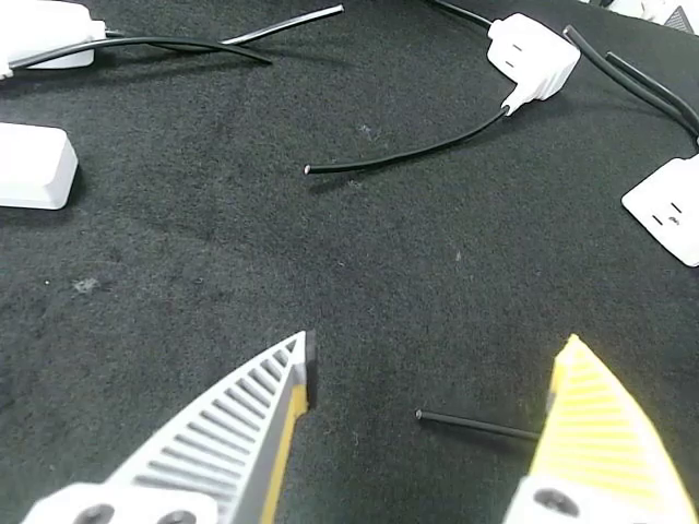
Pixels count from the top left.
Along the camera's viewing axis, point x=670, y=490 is 7.4 cm out.
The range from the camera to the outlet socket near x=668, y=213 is 24.3 cm.
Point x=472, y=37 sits 32.6 cm from the camera.
